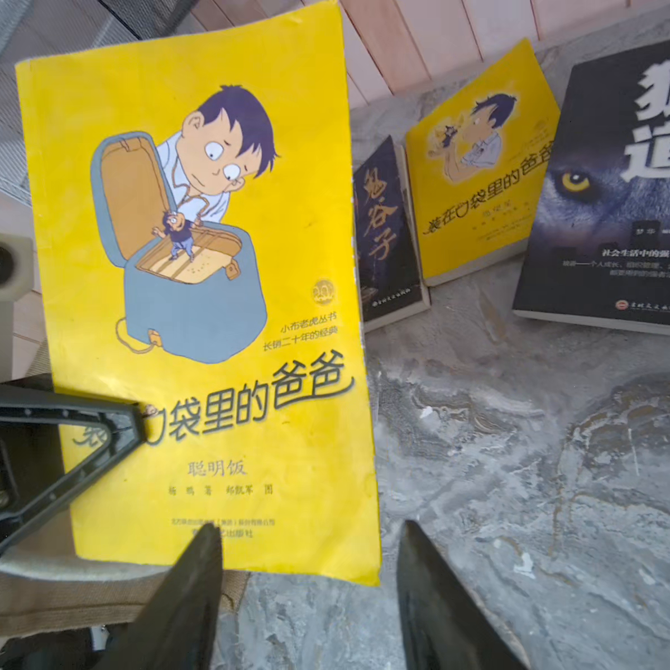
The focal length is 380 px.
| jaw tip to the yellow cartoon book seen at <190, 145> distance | 14.0 cm |
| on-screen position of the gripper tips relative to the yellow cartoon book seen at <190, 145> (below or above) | below |
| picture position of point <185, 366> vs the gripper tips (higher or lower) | higher |
